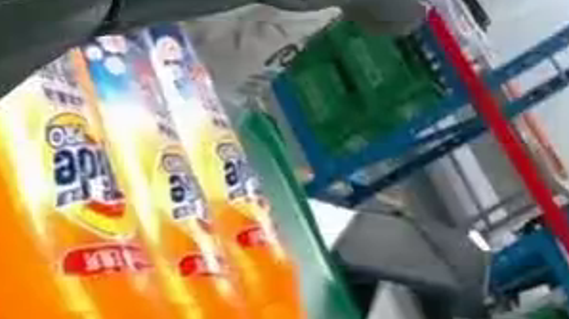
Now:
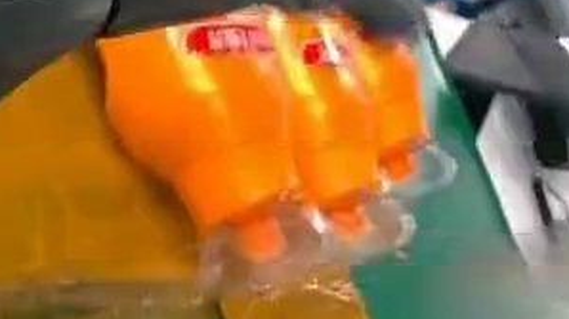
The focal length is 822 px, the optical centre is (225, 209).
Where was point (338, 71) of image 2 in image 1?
[216, 280]
